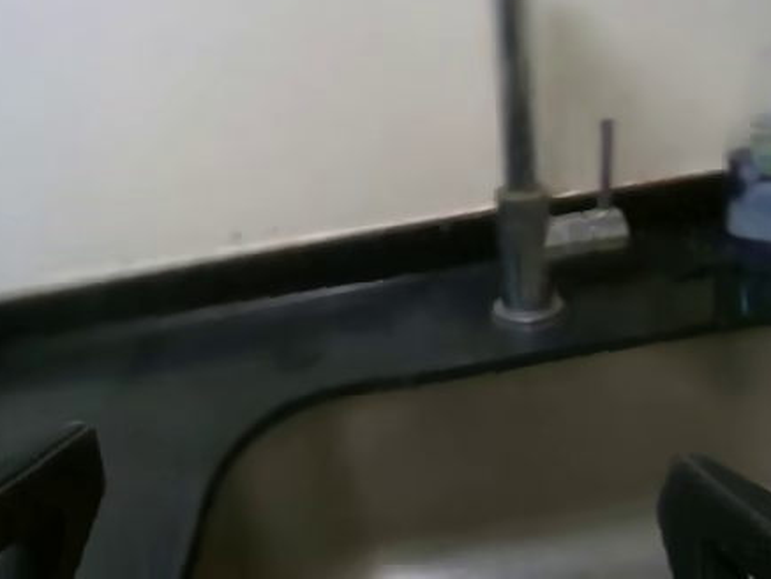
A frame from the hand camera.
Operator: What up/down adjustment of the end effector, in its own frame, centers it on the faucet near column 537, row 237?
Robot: Down by 88 mm.
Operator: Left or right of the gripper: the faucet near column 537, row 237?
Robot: Right.
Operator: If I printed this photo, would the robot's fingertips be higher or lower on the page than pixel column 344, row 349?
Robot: Lower.
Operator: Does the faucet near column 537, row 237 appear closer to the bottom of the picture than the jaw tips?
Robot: No.
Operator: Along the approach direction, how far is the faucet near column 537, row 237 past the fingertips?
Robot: Around 280 mm.
